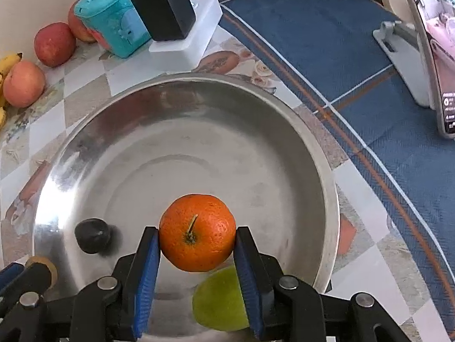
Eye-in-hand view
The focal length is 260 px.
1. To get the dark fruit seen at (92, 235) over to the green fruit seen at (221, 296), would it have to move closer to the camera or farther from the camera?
closer
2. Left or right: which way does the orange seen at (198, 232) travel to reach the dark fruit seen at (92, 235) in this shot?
left
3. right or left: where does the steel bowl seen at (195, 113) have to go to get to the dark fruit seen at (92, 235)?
left
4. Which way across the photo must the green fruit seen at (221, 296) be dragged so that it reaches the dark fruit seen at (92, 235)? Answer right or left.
left
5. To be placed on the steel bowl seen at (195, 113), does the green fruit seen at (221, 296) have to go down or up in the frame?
up
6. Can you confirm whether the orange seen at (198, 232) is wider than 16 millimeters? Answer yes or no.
yes
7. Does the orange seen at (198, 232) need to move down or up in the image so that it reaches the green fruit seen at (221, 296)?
down
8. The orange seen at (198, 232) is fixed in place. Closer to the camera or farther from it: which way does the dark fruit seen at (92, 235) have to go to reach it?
closer
